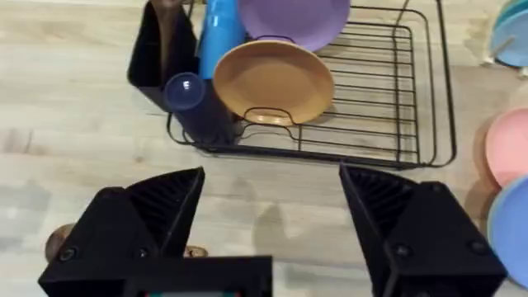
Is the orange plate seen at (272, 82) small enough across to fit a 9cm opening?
no

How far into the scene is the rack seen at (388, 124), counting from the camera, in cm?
52.0cm

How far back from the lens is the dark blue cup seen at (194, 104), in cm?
36.1cm

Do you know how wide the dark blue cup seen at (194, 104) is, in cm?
5.8cm

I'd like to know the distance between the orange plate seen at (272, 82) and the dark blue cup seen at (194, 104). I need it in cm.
13.8cm

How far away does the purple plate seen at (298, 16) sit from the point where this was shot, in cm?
49.5cm

